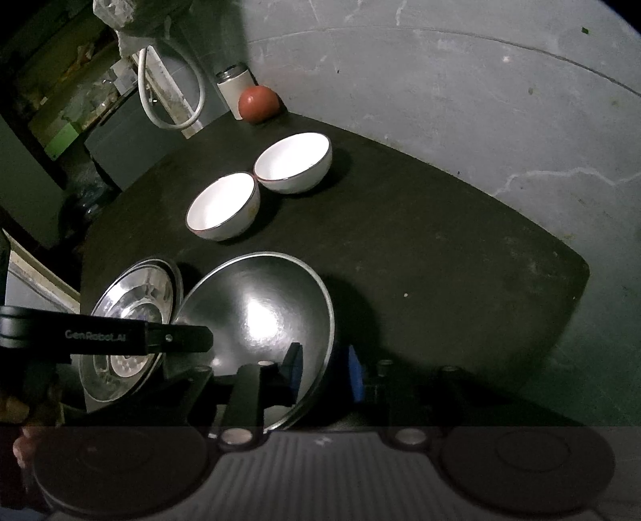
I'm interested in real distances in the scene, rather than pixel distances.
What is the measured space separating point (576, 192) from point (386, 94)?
7.94 inches

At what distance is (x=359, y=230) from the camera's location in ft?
0.846

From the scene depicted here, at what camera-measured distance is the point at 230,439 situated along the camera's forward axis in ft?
0.166

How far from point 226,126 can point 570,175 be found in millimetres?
562

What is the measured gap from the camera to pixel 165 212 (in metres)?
0.401

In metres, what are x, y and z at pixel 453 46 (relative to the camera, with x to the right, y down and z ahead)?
(0.093, -0.164, 0.154)

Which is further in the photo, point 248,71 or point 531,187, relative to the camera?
point 248,71

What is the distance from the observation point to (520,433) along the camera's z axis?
4.7 cm

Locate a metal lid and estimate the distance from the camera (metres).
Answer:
(232,71), 0.438 metres

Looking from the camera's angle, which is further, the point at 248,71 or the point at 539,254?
the point at 248,71

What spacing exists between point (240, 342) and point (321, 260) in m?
0.101

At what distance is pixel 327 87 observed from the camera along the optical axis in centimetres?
32.8

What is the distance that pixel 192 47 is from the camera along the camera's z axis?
52.6cm

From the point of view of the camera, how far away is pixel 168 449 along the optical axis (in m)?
0.045

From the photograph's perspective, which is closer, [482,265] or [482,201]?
[482,265]

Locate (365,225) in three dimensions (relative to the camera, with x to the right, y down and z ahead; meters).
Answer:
(0.034, -0.042, 0.259)

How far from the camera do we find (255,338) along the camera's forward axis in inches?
7.49

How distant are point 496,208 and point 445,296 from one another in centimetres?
9.9
